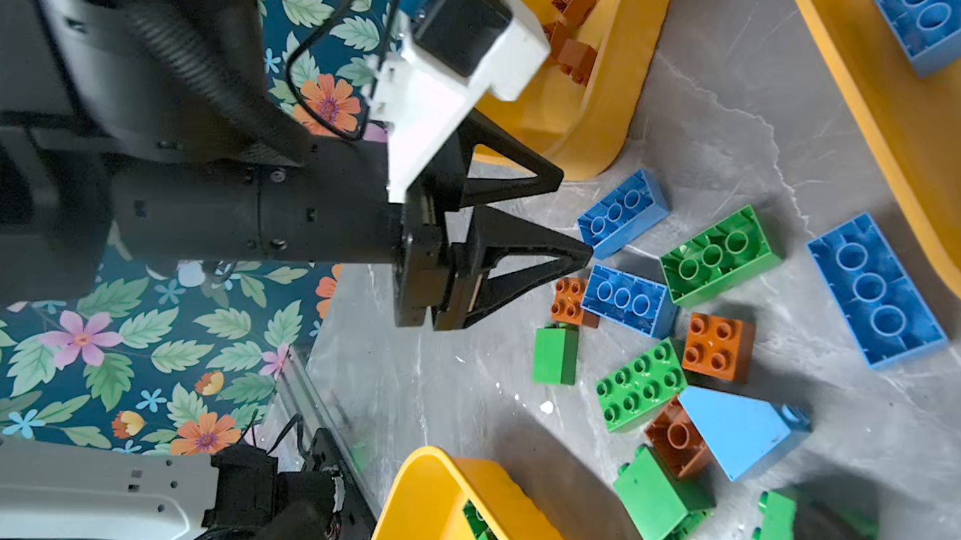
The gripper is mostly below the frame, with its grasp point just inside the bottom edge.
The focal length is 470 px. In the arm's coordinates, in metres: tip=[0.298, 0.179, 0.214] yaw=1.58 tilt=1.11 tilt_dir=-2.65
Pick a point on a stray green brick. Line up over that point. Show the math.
Stray green brick: pixel (557, 338)
Spot straight below the gripper: (834, 507)
Error right in the image ≈ -0.157 m
Error up in the image ≈ 0.106 m
Image right, in the arm's axes = (cos(yaw), sin(yaw)) = (cos(1.58), sin(1.58)) = (-0.009, 1.000)
Image up, in the arm's axes = (-sin(yaw), cos(yaw)) = (-1.000, -0.009)
Move = error right × image right + error up × image up = -0.157 × (-0.009, 1.000) + 0.106 × (-1.000, -0.009) = (-0.105, -0.158) m
Goal = tip + move = (0.298, 0.179) + (-0.105, -0.158) = (0.193, 0.021) m
Length of the move = √((-0.105)² + (-0.158)²) = 0.190 m
Lined up before moving (within 0.02 m)? 0.190 ≥ 0.02, so no
